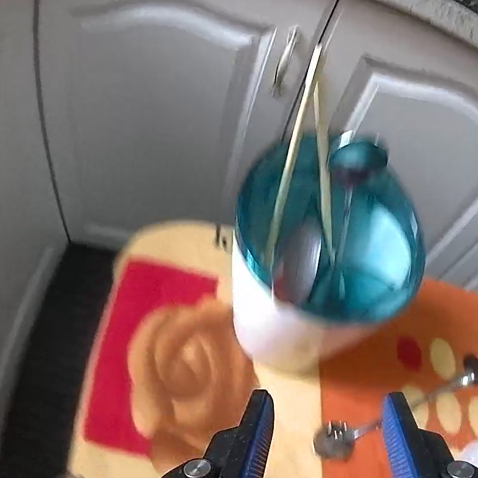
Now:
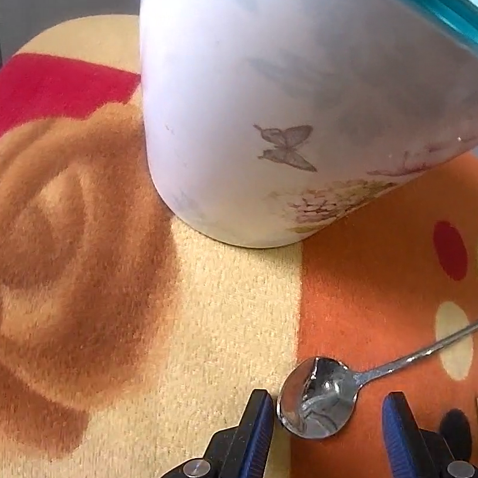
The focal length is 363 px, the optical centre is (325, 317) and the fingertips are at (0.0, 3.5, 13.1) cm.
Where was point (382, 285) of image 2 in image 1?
[366, 383]
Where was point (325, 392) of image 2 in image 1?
[337, 438]
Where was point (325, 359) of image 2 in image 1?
[335, 421]
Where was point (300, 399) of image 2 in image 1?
[323, 440]
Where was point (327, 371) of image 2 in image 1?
[338, 428]
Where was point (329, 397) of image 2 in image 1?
[340, 440]
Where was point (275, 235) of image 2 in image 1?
[305, 368]
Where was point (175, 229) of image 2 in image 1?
[256, 368]
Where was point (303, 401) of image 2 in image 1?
[325, 441]
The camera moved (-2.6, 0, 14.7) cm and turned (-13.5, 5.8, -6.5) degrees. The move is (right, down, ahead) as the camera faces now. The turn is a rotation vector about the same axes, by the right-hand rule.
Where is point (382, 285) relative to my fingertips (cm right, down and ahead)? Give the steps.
In image 1: (366, 383)
Lens distortion: small
With the camera's turn undone = (366, 383) rotated by (13.5, -5.8, 6.5) degrees = (326, 299)
Disparity in x = 326 - 382 = -56 px
Pixels from centre = 326 - 325 = 1 px
Depth = (focal length × move right - pixels from centre × move ahead) / disparity = (363 × (-2.6) - 1 × 14.7) / (-56) = (-943.8 - 14.7) / (-56) = -958.5 / (-56) = 17.1 cm
Right of the camera = (x - centre x) × depth / focal length = (382 - 325) × 17.1 / 363 = 2.7 cm
Down from the camera = (y - centre y) × depth / focal length = (285 - 317) × 17.1 / 363 = -1.5 cm
Offset = (right, down, depth) - fingertips = (2.7, -1.5, 17.1) - (0.0, 3.5, 13.1) = (2.7, -5.0, 4.0) cm
Would closing now pinch that exact spot? no
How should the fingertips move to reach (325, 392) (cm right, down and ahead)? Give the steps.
In image 1: (337, 438)
Lens distortion: too large to triangulate
Depth ≈ 13.1 cm
Right of the camera = (x - centre x) × depth / focal length = (325 - 325) × 13.1 / 363 = 0.0 cm
Down from the camera = (y - centre y) × depth / focal length = (392 - 317) × 13.1 / 363 = 2.7 cm
Offset = (right, down, depth) - fingertips = (0.0, 2.7, 13.1) - (0.0, 3.5, 13.1) = (0.0, -0.8, 0.0) cm
Would closing now pinch that exact spot? yes
